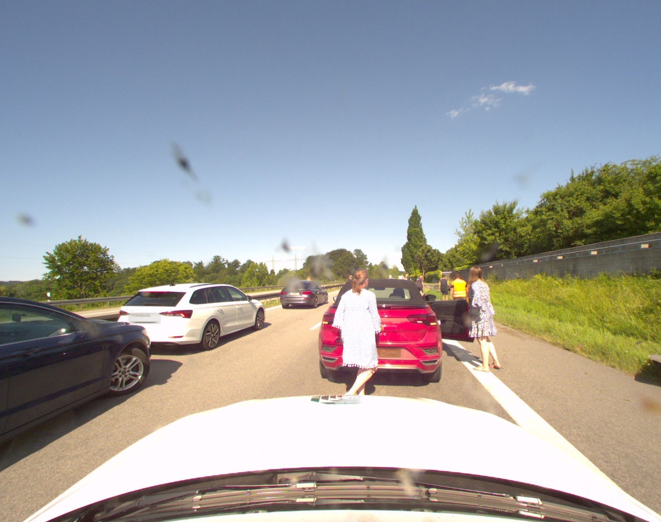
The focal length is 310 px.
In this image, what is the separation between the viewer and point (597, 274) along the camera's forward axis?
1301 centimetres

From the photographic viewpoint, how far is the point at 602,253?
484 inches

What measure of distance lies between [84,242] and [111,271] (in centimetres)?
369

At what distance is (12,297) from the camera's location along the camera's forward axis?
2.96 metres

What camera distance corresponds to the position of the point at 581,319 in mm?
9900

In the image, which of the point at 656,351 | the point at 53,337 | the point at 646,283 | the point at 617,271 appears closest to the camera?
the point at 53,337

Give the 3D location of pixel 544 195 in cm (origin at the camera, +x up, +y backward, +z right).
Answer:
(366, -1801, 1223)

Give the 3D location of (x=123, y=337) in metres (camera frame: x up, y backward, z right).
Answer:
(-1.01, -4.07, -2.74)

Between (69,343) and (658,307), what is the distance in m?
12.2

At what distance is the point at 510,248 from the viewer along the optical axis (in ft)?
87.5

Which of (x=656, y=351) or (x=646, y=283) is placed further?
(x=646, y=283)

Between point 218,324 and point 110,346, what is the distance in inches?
129

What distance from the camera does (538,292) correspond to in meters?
15.1

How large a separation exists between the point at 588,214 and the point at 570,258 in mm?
2931

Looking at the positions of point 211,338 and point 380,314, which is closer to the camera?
point 380,314

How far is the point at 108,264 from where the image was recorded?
32.8m

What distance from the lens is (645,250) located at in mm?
10683

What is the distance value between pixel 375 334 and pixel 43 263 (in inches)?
1487

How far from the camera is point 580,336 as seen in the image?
6828 mm

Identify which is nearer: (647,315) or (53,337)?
(53,337)

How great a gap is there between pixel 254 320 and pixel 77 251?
32.9m

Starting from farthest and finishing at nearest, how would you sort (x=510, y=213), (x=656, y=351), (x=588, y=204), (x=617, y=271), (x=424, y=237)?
(x=424, y=237)
(x=510, y=213)
(x=588, y=204)
(x=617, y=271)
(x=656, y=351)

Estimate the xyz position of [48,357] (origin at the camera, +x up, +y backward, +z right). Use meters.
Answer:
(-0.92, -2.97, -2.73)
